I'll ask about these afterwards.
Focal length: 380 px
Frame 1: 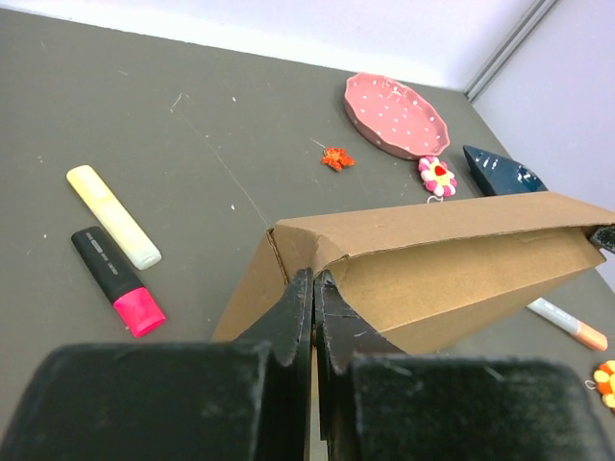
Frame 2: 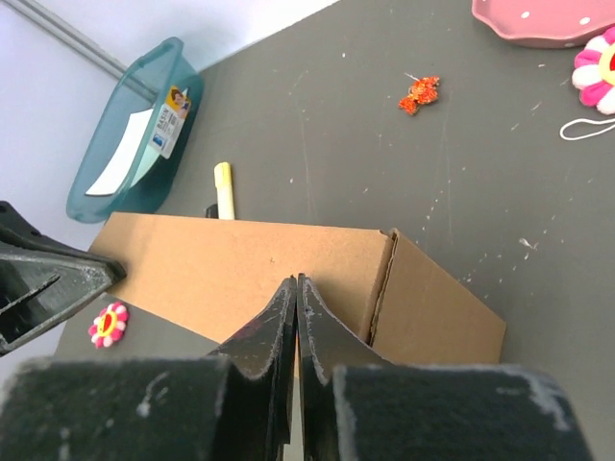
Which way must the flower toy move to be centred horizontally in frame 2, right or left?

right

